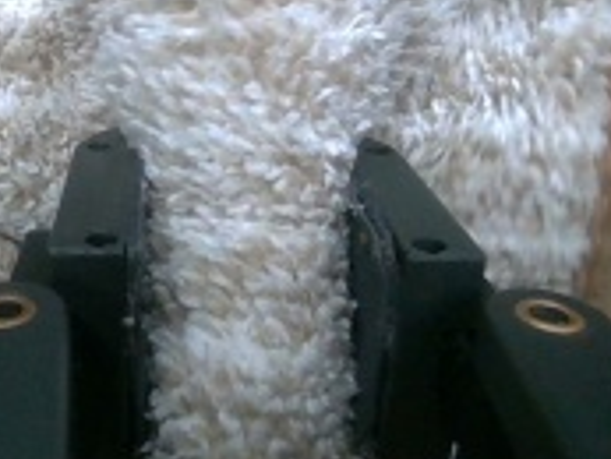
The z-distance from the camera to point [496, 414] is 7.6 cm.
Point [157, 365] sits 9.2 cm from the camera.
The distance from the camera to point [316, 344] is 9.3 cm.
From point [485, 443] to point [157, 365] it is 3.7 cm.
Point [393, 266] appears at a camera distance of 8.5 cm.
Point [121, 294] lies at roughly 8.0 cm from the camera.
